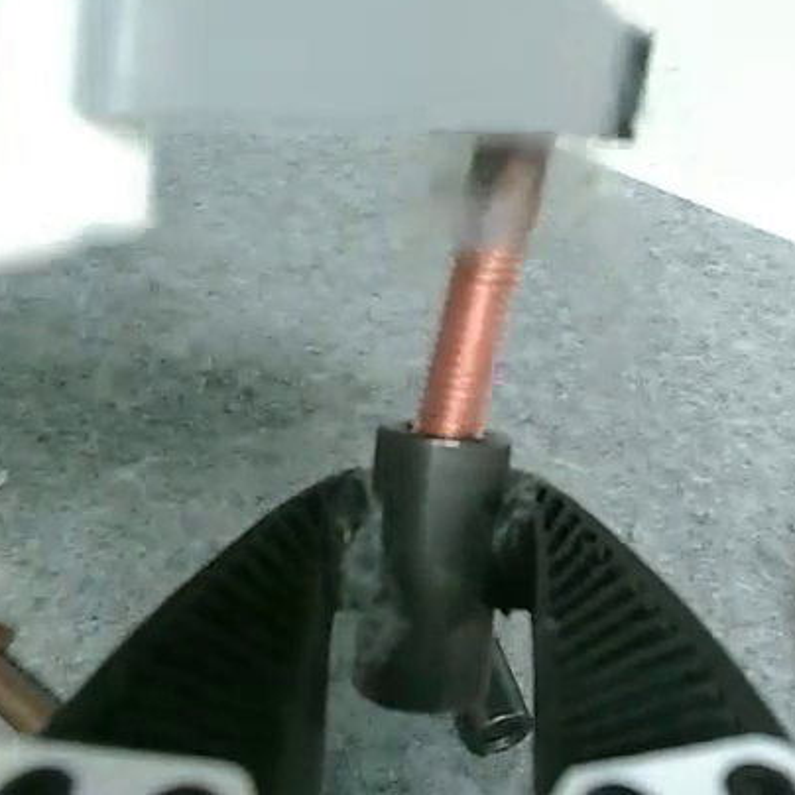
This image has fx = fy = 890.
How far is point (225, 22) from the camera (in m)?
0.06
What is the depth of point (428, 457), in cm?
10.9
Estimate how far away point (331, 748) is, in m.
0.22
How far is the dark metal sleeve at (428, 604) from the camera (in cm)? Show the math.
True size ≈ 3.4 cm
Edge pixels: (418, 712), (444, 442)
Size in pixels = √((444 - 418)² + (712 - 442)²) = 271 px
Depth = focal length · true size / size in pixels = 890 · 3.4 / 271 = 11.2 cm
